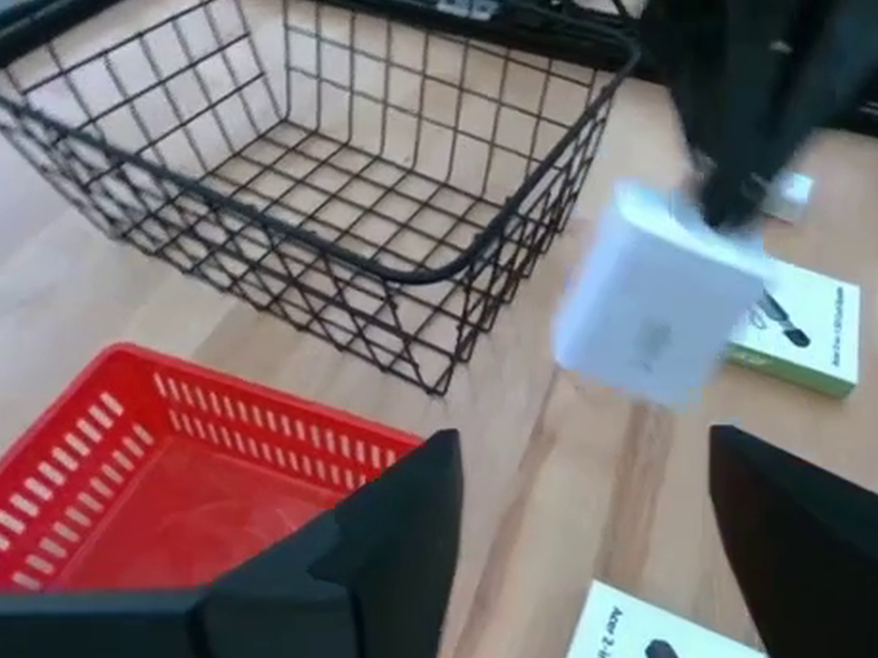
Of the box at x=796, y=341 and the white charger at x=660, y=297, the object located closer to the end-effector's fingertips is the white charger.
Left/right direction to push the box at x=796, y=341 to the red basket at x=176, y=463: left.
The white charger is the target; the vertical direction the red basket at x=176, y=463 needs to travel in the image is up.
